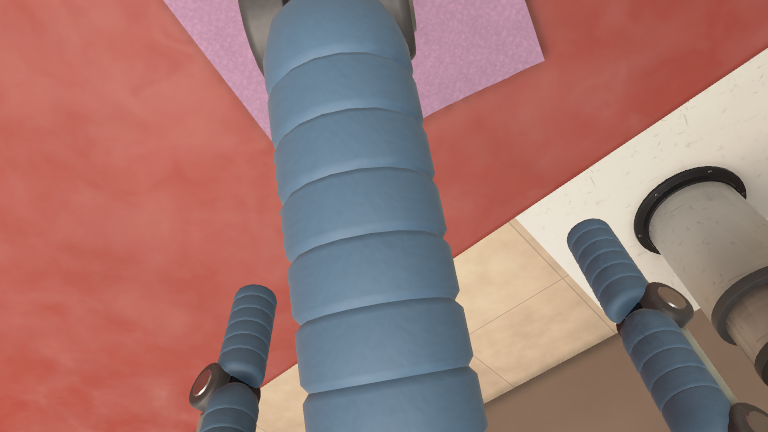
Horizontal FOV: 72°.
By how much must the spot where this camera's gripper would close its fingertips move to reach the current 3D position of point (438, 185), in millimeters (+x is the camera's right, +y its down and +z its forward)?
(36, -13, 225)

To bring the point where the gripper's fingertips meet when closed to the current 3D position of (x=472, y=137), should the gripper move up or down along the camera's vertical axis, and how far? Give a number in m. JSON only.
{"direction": "up", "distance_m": 0.046}

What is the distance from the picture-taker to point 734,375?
4.456 ft

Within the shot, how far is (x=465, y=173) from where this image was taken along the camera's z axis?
39.5 cm

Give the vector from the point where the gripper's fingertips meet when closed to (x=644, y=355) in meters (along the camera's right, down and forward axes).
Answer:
(0.066, 0.048, -0.032)

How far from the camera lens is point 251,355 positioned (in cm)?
17.1

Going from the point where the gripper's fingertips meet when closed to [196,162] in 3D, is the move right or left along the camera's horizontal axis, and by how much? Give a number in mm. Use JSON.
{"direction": "left", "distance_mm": 139}

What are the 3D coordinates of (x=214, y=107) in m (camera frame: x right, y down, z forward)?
(-0.113, -0.072, 0.353)

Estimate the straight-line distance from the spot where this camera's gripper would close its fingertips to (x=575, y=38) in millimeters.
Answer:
227

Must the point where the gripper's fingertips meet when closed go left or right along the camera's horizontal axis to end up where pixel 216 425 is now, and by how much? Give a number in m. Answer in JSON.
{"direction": "left", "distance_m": 0.053}

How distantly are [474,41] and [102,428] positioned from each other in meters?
0.535

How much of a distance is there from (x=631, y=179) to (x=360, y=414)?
3.225 feet

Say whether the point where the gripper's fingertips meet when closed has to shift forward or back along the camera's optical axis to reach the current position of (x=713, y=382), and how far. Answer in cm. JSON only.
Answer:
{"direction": "back", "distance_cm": 4.3}

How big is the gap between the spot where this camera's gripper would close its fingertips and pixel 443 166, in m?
0.220

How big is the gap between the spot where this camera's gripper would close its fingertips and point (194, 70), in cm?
22.1

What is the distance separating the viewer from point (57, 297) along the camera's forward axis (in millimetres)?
445

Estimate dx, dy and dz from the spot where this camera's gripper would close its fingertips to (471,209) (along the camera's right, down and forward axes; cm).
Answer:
(6.3, 0.5, 24.0)

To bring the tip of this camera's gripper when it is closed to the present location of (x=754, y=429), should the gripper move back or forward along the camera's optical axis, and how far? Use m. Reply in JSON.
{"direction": "back", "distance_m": 0.054}

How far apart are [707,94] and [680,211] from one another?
0.192 m

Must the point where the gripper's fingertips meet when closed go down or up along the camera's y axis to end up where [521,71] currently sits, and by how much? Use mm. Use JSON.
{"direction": "up", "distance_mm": 86}
